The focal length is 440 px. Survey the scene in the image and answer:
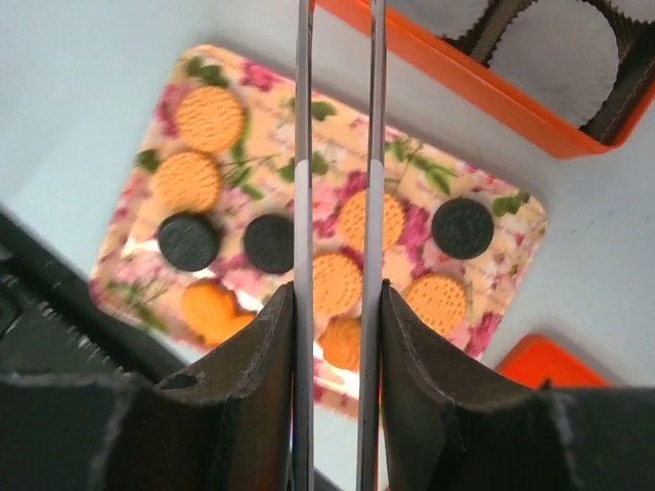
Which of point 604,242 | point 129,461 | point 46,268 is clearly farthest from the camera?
point 46,268

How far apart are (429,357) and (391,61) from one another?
288 mm

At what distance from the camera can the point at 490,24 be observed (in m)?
0.279

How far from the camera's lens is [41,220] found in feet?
1.154

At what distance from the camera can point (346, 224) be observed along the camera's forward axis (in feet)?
1.073

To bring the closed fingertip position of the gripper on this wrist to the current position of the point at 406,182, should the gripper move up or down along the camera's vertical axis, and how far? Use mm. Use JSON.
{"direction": "up", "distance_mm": 64}

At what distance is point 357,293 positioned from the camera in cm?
33.1

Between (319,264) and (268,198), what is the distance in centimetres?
6.3

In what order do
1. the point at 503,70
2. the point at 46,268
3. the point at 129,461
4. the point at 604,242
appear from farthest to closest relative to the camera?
the point at 46,268 → the point at 604,242 → the point at 503,70 → the point at 129,461

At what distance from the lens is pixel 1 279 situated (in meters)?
0.355

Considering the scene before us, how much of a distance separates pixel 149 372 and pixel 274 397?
13.14 inches

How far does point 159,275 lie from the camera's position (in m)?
0.350

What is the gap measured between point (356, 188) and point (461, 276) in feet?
0.346

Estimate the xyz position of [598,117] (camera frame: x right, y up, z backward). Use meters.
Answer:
(0.192, 0.091, -0.303)

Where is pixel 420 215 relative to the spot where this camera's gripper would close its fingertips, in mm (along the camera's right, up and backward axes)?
(67, 40, -184)

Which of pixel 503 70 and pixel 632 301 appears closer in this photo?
pixel 503 70

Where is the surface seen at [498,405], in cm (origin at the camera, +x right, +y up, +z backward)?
(1.6, -1.5, -4.0)

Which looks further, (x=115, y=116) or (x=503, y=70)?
(x=115, y=116)

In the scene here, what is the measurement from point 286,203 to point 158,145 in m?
0.103

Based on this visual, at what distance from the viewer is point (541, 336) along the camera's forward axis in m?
0.343

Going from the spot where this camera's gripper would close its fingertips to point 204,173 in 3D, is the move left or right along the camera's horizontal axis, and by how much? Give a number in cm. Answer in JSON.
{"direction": "left", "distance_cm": 9.4}

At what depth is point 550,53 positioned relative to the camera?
31.1cm

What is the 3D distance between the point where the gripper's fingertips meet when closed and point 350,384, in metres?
0.222

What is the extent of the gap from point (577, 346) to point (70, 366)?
410mm

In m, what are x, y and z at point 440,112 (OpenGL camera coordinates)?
(0.085, 0.100, -0.328)

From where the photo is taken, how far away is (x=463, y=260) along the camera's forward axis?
0.336 meters

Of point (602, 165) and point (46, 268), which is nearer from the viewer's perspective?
point (602, 165)
